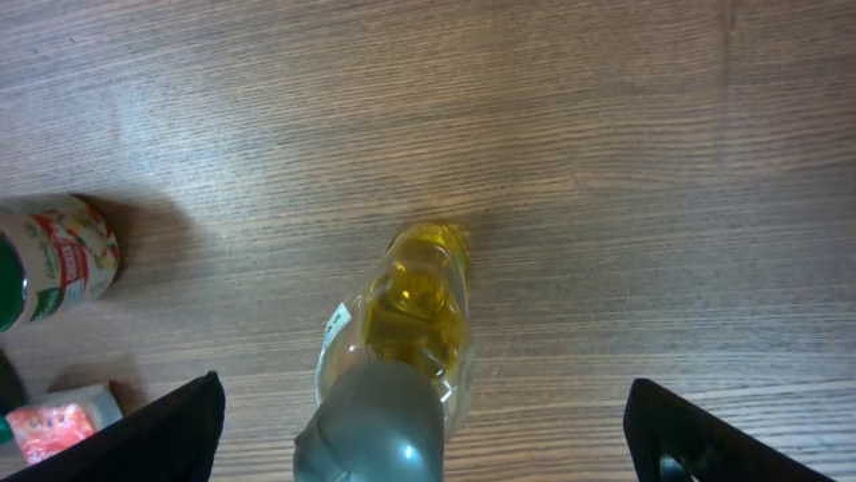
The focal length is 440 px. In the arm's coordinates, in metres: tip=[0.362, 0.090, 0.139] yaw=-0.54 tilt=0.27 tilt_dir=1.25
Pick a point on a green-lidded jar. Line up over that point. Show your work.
Green-lidded jar: at (58, 238)
Where the gripper would land: (440, 258)
Error right in the image: about -0.191 m
Error up in the image: about 0.014 m
Image right, in the arm's axes = (cos(yaw), sin(yaw)) = (cos(-0.54), sin(-0.54)) = (0.858, -0.514)
Image up, in the arm's axes = (-sin(yaw), cos(yaw)) = (0.514, 0.858)
Move = error right * image right + error up * image up = -0.191 * (0.858, -0.514) + 0.014 * (0.514, 0.858) = (-0.157, 0.110) m
New position = tip + move = (0.362, 0.090) + (-0.157, 0.110) = (0.205, 0.200) m
Distance to move = sqrt((-0.157)^2 + 0.110^2) = 0.192 m
Already lined up (within 0.02 m)? 0.192 >= 0.02, so no
